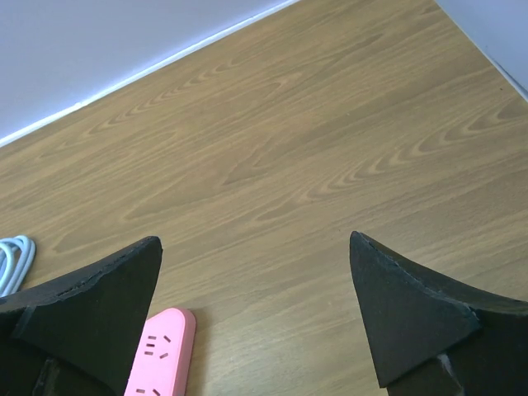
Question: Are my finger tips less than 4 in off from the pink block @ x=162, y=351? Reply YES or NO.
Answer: NO.

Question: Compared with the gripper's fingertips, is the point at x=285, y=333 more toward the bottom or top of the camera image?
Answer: Bottom.

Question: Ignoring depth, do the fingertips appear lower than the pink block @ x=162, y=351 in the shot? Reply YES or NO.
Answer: NO.

